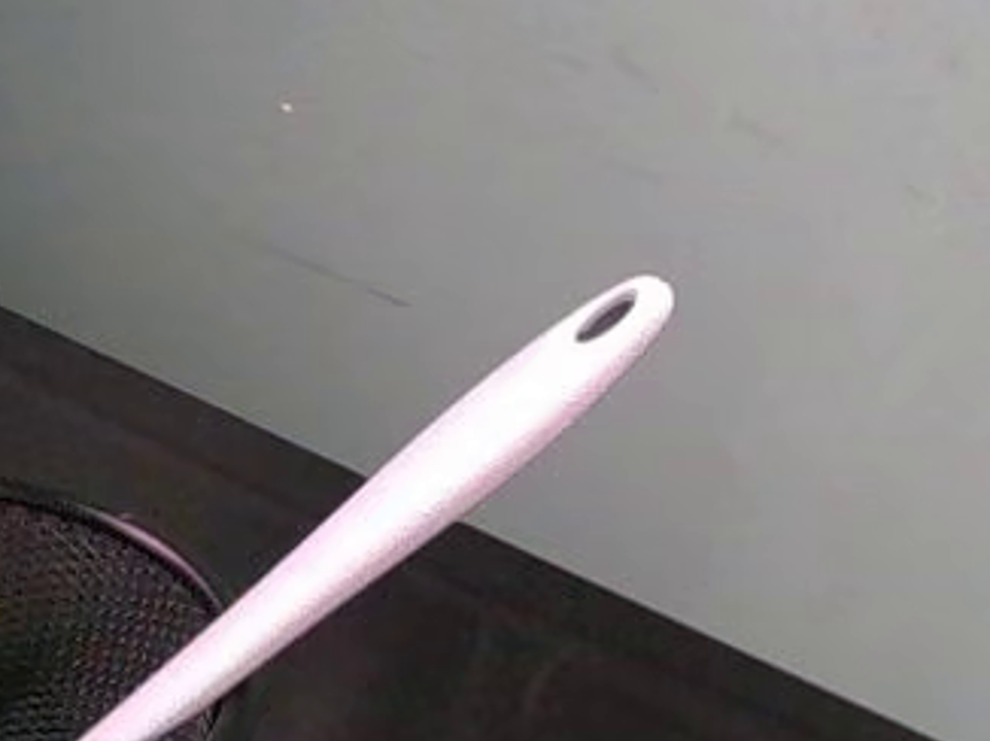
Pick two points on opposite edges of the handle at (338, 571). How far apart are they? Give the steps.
Real size ~ 1.1 cm
Endpoints: (310, 537), (357, 593)
Apparent size = sqrt((357 - 310)**2 + (593 - 537)**2) = 73 px
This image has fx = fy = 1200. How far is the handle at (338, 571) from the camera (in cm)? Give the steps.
Distance = focal length * real size / apparent size = 1200 * 1.1 / 73 = 18.1 cm
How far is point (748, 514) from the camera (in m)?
0.751
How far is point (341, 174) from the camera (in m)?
0.754
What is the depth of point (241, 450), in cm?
44.0
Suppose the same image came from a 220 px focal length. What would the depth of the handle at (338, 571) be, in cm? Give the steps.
Distance = focal length * real size / apparent size = 220 * 1.1 / 73 = 3.3 cm
